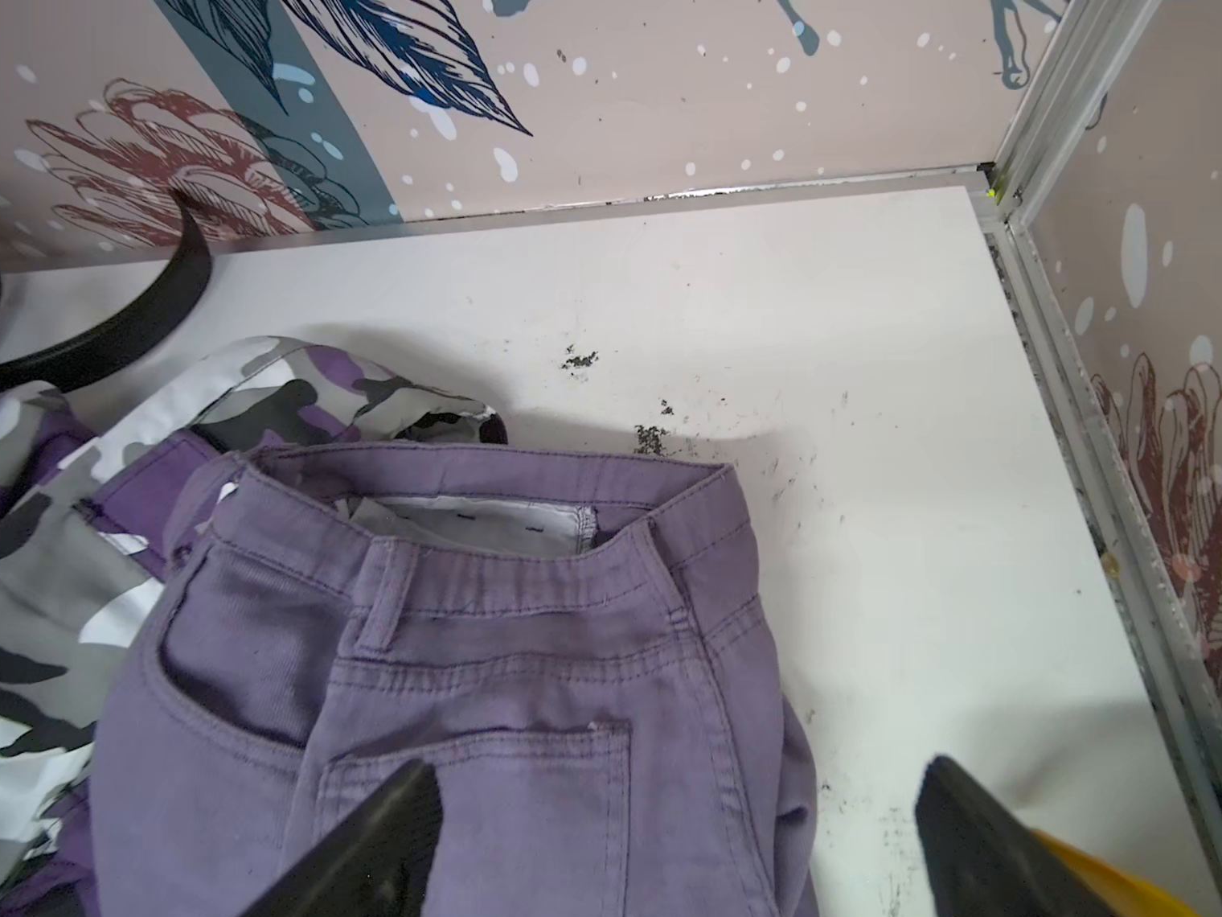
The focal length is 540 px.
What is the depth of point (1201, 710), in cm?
34.4
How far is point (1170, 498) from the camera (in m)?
0.368
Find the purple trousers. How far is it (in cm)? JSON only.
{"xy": [497, 669], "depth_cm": 25.9}
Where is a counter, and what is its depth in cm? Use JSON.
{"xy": [872, 418], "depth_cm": 38.8}
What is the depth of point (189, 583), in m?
0.241
